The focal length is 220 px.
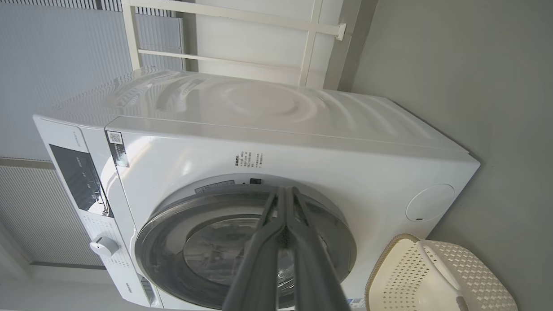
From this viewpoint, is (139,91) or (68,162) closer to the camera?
(68,162)

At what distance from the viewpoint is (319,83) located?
3.547 feet

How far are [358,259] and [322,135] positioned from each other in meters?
0.333

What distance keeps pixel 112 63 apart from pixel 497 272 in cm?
146.8

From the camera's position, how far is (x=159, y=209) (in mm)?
355

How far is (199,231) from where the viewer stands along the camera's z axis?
0.420 metres

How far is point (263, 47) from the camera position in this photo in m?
0.982

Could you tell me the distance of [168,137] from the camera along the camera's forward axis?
1.103 ft

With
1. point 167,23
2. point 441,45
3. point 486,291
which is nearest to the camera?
point 486,291

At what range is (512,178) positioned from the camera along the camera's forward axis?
1.102ft

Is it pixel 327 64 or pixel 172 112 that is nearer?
pixel 172 112

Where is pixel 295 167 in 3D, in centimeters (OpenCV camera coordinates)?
(3.3, 2.0, 36.7)

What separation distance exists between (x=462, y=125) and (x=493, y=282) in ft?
0.959

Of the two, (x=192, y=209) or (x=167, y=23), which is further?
(x=167, y=23)

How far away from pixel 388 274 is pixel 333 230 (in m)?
0.255

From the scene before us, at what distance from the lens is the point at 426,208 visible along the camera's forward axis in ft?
1.396

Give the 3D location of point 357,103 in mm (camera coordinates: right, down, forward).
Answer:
(215, -136, 570)

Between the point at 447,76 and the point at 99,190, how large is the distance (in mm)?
756

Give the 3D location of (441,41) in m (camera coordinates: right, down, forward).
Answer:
(0.398, -0.276, 0.501)

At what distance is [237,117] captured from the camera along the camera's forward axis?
15.95 inches

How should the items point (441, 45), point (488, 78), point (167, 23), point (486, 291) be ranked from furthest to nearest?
point (167, 23), point (441, 45), point (488, 78), point (486, 291)

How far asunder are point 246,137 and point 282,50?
784mm

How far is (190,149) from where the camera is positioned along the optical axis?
347 mm
